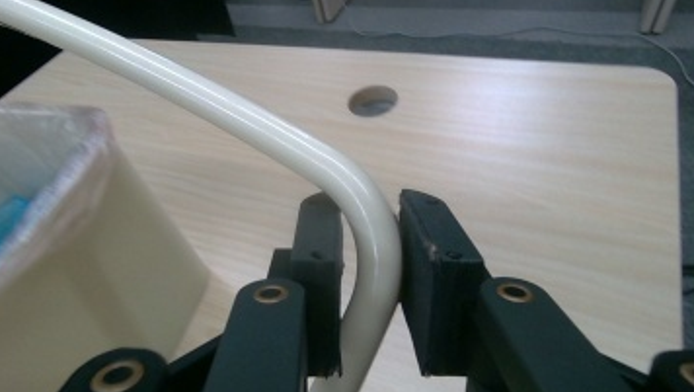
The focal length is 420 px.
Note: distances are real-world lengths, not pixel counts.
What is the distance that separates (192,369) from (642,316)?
0.276 m

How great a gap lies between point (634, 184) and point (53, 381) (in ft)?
1.259

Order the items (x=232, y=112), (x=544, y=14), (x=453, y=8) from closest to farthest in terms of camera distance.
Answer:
(x=232, y=112) → (x=544, y=14) → (x=453, y=8)

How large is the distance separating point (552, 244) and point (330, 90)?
0.265 metres

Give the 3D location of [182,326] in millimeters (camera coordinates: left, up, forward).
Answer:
(117, -93, 294)

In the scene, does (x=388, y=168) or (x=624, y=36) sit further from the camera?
(x=624, y=36)

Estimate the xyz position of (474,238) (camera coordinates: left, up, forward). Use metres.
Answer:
(-0.091, -0.031, 0.305)

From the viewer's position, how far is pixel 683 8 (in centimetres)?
147.0

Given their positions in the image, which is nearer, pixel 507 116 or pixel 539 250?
pixel 539 250

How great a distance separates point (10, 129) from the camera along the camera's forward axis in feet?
0.866

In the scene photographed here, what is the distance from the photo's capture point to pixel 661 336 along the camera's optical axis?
0.803 feet

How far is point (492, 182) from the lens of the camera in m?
0.335

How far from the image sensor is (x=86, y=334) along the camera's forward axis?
0.220 meters

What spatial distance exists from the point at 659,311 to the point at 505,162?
0.469 ft

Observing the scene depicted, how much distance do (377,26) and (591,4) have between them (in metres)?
0.775

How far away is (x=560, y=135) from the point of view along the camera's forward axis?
0.353 meters

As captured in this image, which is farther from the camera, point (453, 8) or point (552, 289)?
point (453, 8)

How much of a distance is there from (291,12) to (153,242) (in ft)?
6.097

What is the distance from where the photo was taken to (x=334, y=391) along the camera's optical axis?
0.089 metres

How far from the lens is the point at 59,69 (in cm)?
60.2

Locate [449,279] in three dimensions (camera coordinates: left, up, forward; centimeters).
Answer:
(-1.8, -1.5, 7.5)

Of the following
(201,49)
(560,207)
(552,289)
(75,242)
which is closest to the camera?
(75,242)

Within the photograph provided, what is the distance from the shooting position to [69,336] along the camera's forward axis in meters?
0.210
